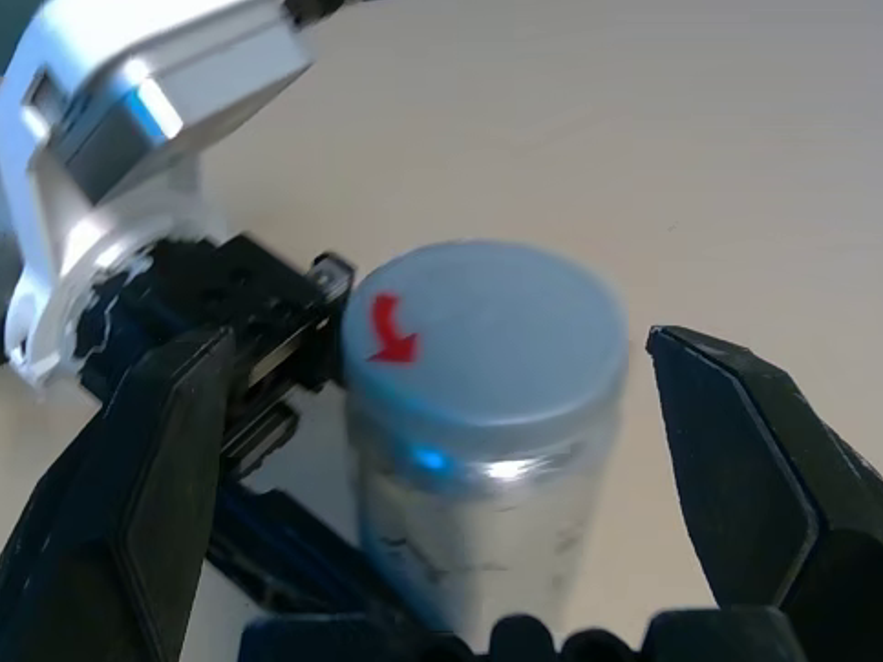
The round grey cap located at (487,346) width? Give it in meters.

0.048 meters

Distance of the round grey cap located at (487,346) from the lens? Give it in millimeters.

124 millimeters

